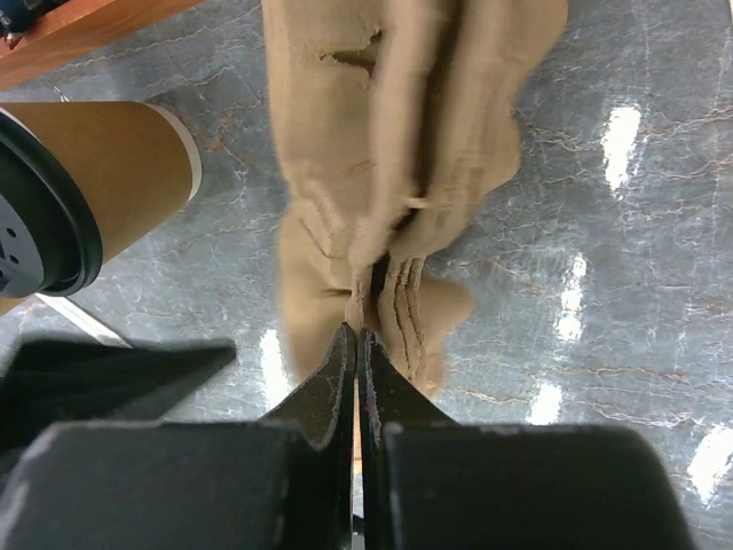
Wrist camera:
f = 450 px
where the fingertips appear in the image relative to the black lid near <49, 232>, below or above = below
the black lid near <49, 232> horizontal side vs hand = left
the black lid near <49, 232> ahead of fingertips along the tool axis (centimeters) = 4.7
